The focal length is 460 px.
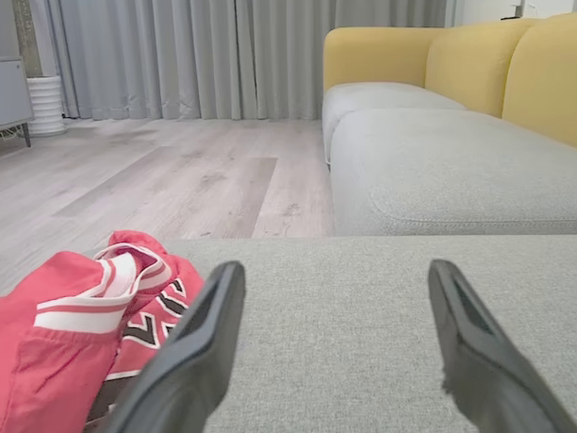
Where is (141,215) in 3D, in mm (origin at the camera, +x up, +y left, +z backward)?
(1, 515, -1693)

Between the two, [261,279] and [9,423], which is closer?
[9,423]

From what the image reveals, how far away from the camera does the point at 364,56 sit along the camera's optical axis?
2801mm

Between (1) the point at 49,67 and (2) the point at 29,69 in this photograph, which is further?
(1) the point at 49,67

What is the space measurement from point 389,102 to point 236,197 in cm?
70.3

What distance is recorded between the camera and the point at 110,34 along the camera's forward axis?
3.67m

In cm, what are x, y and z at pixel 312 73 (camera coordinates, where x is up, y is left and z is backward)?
(112.5, -19.6, -368.4)

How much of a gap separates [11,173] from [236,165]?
3.418 feet

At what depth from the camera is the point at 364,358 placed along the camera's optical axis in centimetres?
28.4

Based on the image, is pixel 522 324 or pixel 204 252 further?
pixel 204 252

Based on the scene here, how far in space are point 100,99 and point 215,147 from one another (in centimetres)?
156.5

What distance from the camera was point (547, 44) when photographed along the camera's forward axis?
1315 mm

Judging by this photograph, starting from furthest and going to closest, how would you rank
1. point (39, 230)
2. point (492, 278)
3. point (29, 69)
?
1. point (29, 69)
2. point (39, 230)
3. point (492, 278)

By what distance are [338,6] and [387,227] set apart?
3.27 metres

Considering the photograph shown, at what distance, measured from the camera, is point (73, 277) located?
0.33 meters

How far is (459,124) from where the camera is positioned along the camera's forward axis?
3.993ft

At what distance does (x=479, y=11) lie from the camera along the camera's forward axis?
2.71 m

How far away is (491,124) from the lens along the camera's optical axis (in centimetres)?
127.1

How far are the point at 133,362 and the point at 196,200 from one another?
162.0cm

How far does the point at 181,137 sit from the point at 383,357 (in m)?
2.94

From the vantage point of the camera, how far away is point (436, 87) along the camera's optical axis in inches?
97.23

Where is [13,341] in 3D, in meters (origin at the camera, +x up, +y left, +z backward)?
(-0.069, 0.151, -0.263)

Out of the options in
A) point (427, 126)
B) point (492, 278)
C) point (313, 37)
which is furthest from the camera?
point (313, 37)
